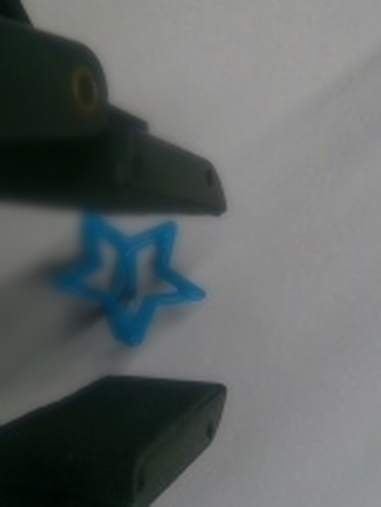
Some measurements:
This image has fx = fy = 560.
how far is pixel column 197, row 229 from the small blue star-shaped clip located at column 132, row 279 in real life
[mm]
about 19mm
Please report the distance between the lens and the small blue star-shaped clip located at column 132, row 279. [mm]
about 123mm
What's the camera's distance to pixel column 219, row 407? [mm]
about 94mm
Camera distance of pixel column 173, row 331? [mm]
about 127mm
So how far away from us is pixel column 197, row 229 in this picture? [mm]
about 129mm
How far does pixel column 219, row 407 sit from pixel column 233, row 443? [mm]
about 40mm
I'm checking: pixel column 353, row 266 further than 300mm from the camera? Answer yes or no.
no
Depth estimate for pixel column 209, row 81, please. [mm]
about 133mm
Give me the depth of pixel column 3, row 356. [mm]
about 115mm
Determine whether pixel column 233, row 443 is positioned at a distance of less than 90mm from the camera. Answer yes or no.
no
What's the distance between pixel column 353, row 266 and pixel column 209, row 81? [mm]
about 59mm
